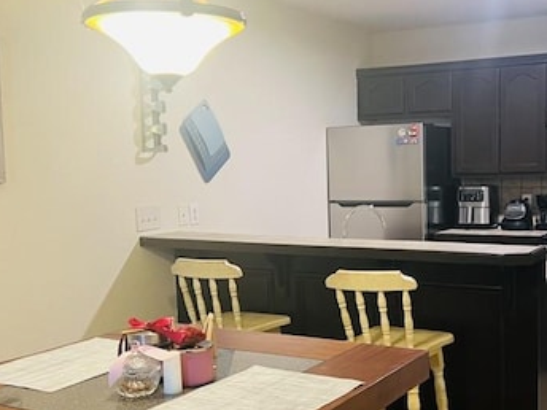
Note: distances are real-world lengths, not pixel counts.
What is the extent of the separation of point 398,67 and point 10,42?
305 cm

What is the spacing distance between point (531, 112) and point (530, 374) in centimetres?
252

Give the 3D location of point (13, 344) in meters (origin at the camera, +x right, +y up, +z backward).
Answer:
(-1.04, -0.56, -3.09)

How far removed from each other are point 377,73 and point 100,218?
108 inches

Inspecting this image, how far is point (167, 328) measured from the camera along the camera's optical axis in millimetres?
1979

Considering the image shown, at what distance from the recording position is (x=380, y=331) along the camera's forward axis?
9.52 ft

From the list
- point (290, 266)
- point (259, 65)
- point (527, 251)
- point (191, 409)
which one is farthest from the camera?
point (259, 65)

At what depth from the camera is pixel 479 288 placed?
2.90m

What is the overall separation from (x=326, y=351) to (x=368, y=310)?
1.11 m

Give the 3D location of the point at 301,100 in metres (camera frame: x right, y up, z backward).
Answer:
(0.19, 0.68, -4.90)

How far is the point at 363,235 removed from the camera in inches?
199

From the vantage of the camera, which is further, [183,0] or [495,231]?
[495,231]

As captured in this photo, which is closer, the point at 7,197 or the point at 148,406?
the point at 148,406

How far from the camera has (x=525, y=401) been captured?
9.33ft

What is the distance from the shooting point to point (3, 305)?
10.0 ft

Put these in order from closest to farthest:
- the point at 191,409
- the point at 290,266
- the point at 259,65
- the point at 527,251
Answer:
1. the point at 191,409
2. the point at 527,251
3. the point at 290,266
4. the point at 259,65

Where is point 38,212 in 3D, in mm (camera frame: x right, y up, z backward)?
(-970, -33, -3198)

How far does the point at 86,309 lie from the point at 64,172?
62cm

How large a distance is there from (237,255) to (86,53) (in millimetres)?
1135

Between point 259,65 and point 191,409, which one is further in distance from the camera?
point 259,65

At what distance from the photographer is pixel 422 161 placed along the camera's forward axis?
16.0 ft

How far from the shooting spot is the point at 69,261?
130 inches

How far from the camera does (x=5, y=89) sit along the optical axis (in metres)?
3.09
